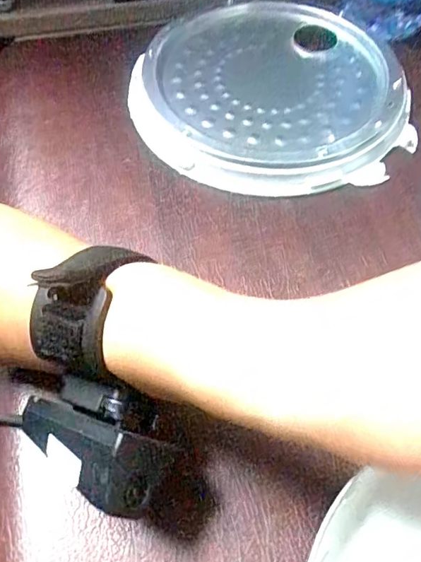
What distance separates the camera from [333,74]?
1.300 feet

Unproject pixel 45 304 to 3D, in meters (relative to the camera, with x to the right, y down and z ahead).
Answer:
(-0.063, 0.009, 0.201)

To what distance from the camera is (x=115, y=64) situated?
0.53 meters

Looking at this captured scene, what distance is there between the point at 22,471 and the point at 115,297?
12.3 cm

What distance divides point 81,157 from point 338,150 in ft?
0.58

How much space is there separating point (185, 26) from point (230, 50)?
4.7 centimetres

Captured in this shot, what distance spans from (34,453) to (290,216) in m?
0.21

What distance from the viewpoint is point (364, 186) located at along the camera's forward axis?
13.98 inches

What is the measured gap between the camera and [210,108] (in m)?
0.38

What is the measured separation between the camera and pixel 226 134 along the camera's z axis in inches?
14.22

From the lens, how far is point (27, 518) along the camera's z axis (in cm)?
24.5

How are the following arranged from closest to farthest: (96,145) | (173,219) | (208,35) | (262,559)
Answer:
(262,559) → (173,219) → (96,145) → (208,35)

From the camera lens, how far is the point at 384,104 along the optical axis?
36.7 cm

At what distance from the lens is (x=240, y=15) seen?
0.43m

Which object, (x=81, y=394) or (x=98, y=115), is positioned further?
(x=98, y=115)

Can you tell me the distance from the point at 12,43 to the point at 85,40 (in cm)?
6.5

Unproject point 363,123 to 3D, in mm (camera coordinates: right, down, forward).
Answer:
(105, -108, 359)

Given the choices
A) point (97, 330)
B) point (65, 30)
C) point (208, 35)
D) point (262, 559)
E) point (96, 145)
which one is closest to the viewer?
point (97, 330)

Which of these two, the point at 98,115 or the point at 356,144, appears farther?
the point at 98,115

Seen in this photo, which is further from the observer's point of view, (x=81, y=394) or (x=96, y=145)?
(x=96, y=145)

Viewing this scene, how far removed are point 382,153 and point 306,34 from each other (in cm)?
13.0

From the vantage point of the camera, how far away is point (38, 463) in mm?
257

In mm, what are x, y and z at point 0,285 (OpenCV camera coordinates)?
(-98, 2, 245)
